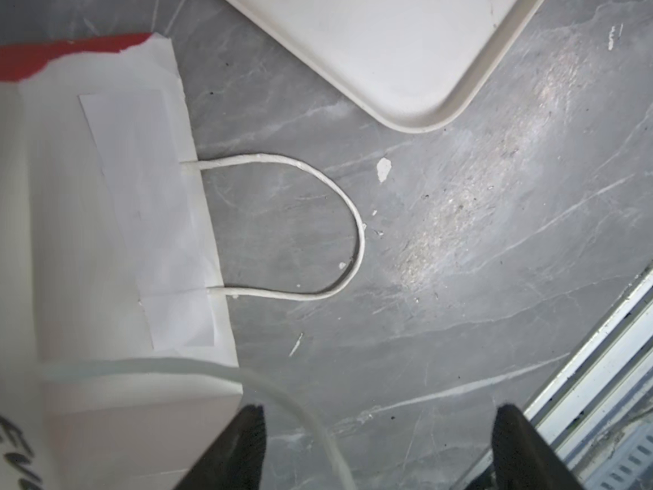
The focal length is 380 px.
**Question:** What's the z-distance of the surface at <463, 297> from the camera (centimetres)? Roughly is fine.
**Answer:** Looks like 25 centimetres.

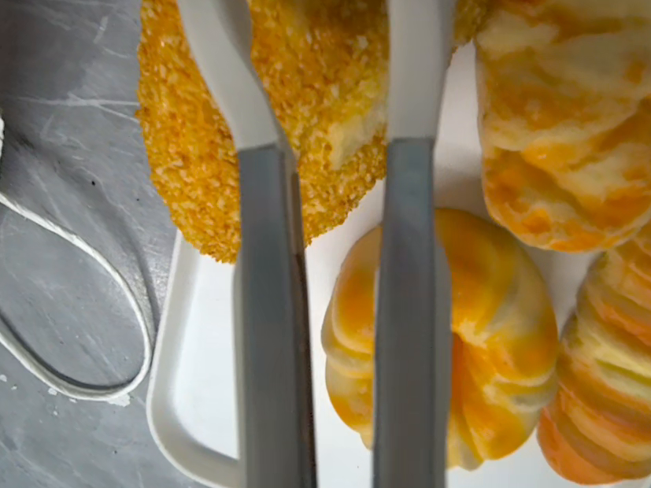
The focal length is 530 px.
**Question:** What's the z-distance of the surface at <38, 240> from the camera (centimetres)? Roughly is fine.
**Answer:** Looks like 25 centimetres.

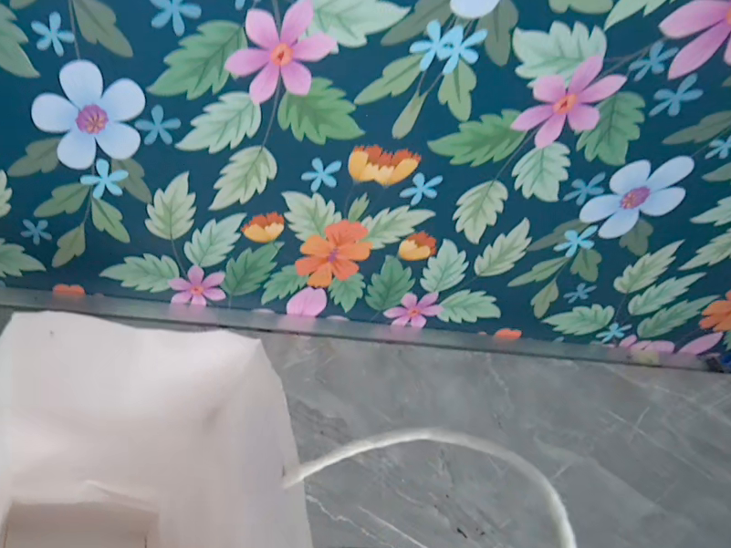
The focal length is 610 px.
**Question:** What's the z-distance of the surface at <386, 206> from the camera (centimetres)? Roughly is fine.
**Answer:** Looks like 61 centimetres.

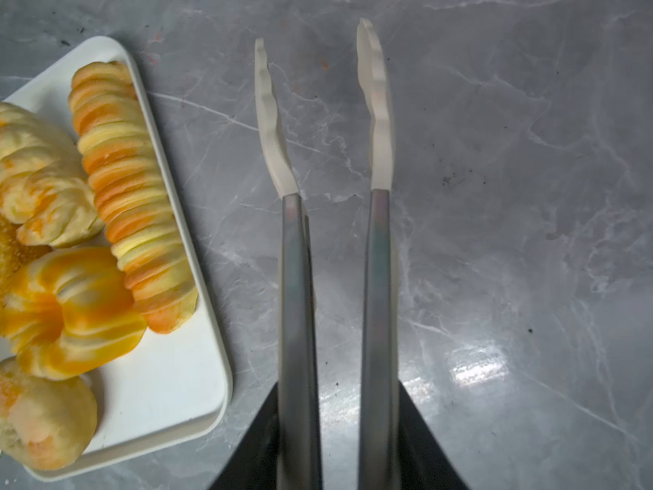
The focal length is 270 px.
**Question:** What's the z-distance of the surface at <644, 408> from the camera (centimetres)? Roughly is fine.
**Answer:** Looks like 15 centimetres.

